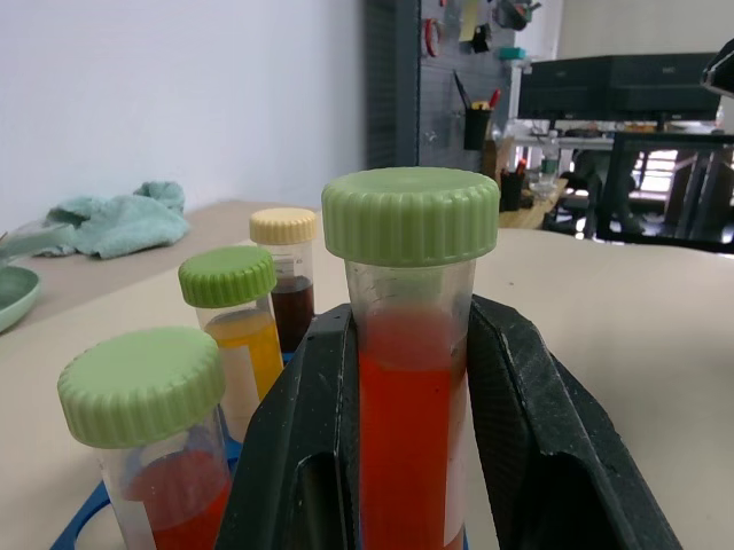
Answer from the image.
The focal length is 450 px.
Given the spot at (237, 339) and the spot at (372, 316), return the one farther from the camera.
Answer: The spot at (237, 339).
What's the distance from my viewpoint to the spot at (443, 413), in centimeters?
Answer: 9.2 cm.
Could you estimate how far the spot at (333, 68) is from the camera, in centimeters?
Answer: 103.1 cm.
Give me the depth of the spot at (437, 227). In centimeters, please.
Answer: 7.4 cm.
From the camera, how far is the spot at (452, 240), in centimeters?
Answer: 7.5 cm.
What's the depth to the spot at (169, 437), in centimeters?
Answer: 10.0 cm.
